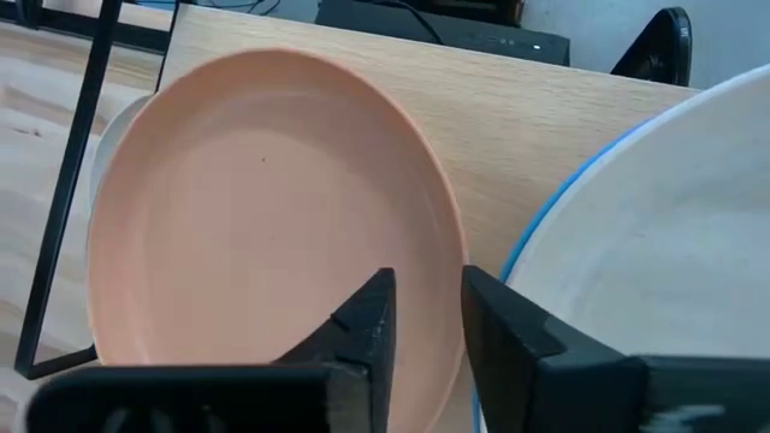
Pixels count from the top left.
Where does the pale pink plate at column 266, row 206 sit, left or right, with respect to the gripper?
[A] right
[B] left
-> [B] left
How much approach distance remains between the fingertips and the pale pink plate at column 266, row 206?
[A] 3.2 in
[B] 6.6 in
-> [A] 3.2 in
